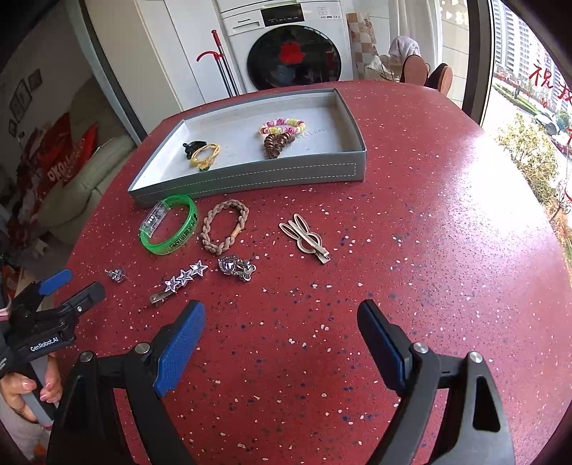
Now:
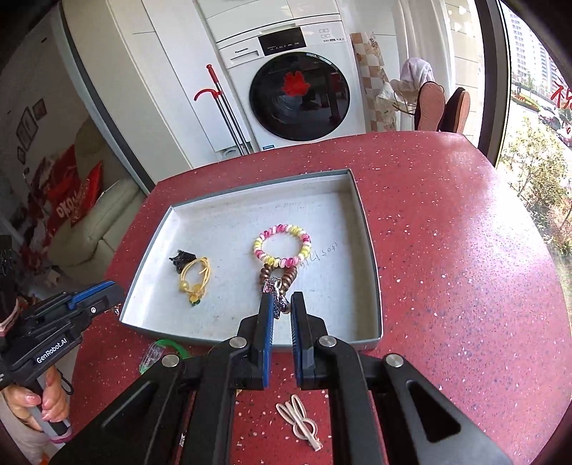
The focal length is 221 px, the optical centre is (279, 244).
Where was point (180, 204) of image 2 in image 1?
[191, 117]
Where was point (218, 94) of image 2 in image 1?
[220, 56]
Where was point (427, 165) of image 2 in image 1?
[400, 99]
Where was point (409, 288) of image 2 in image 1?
[386, 151]
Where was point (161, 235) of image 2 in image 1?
[173, 137]
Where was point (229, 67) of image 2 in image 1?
[231, 34]
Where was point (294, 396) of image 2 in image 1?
[296, 215]
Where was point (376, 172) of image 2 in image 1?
[357, 99]
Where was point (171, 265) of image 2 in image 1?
[182, 154]
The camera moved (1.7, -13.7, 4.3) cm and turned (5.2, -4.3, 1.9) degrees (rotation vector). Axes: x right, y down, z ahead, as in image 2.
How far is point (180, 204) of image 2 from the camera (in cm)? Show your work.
In image 1: (191, 117)
Lens distortion: too large to triangulate
Depth by eye ~ 33.4 cm
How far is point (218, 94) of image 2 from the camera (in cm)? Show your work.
In image 1: (220, 56)
Lens distortion: too large to triangulate
Depth by eye ~ 72.2 cm
